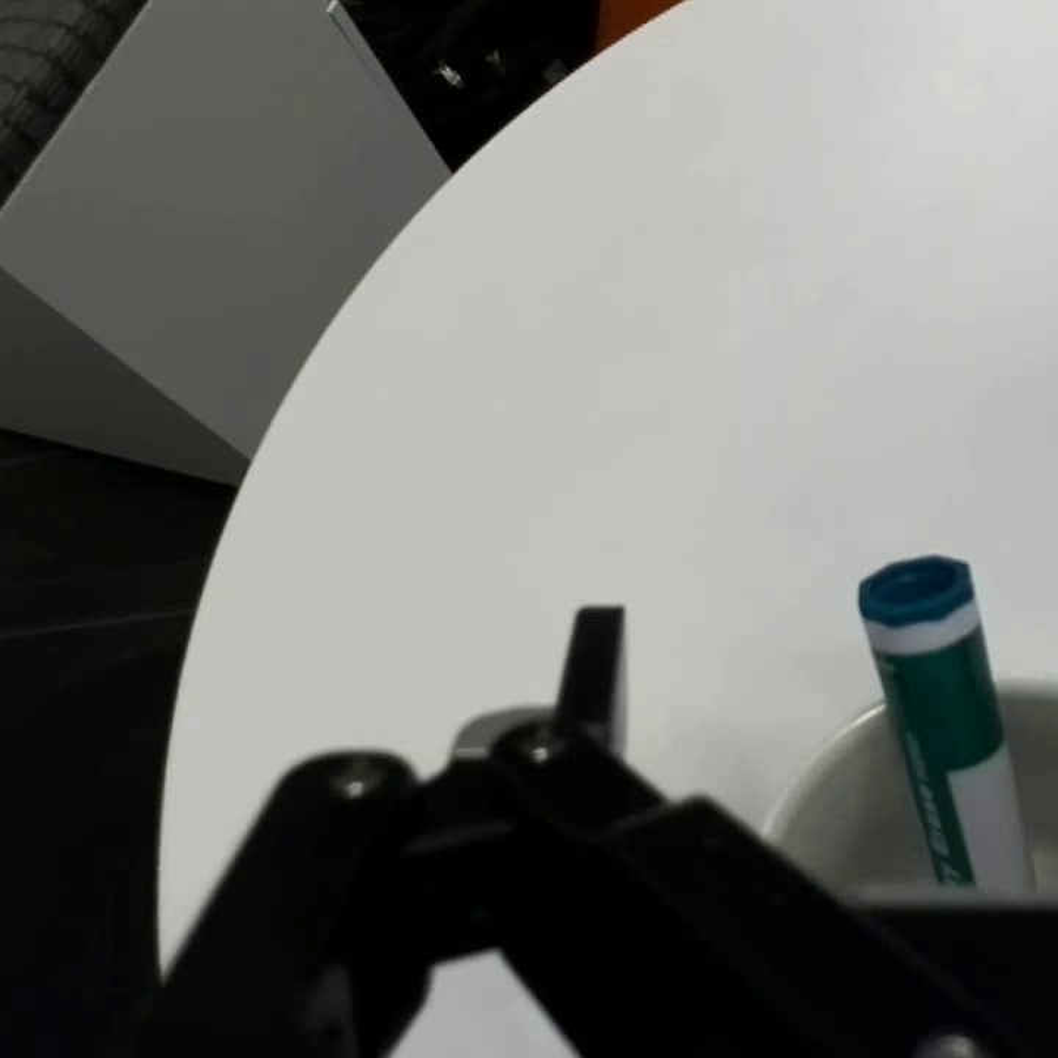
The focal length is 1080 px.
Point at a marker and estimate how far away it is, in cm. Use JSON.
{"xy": [949, 719], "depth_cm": 17.5}
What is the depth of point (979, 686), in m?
0.175
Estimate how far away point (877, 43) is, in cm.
40.5
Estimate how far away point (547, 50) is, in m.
1.420
